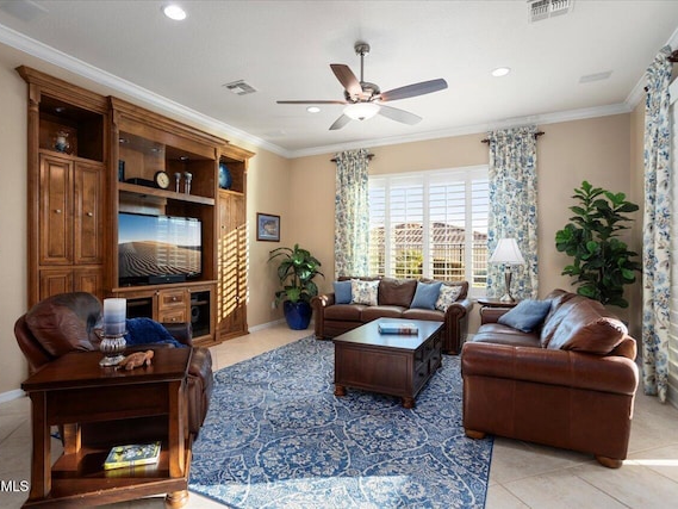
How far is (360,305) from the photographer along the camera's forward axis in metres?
5.57

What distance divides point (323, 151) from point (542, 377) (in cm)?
527

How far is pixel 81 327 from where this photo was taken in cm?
220

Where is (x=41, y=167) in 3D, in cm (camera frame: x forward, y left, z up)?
(334, 269, 79)

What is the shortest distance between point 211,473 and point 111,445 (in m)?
0.58

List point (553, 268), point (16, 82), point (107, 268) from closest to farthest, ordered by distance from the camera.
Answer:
point (16, 82)
point (107, 268)
point (553, 268)

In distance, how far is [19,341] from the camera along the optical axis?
1.94 meters

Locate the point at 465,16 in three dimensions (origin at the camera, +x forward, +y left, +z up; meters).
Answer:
(2.99, -0.97, 1.84)

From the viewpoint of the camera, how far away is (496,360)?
2478 millimetres

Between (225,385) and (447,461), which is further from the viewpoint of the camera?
(225,385)

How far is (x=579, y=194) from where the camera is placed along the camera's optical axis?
461 centimetres

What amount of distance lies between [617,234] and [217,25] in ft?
16.6

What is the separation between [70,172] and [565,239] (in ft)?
17.5

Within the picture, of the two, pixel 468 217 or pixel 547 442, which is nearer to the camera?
pixel 547 442

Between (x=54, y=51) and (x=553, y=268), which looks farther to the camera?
(x=553, y=268)

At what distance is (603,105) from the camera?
194 inches

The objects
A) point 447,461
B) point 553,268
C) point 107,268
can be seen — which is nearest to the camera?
point 447,461

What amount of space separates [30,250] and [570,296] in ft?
16.3

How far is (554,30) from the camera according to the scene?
322cm

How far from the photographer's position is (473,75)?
4.02m

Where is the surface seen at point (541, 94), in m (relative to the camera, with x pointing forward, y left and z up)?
(4.57, -2.37, 1.88)

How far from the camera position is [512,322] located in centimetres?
400

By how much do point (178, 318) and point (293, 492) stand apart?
10.4 feet
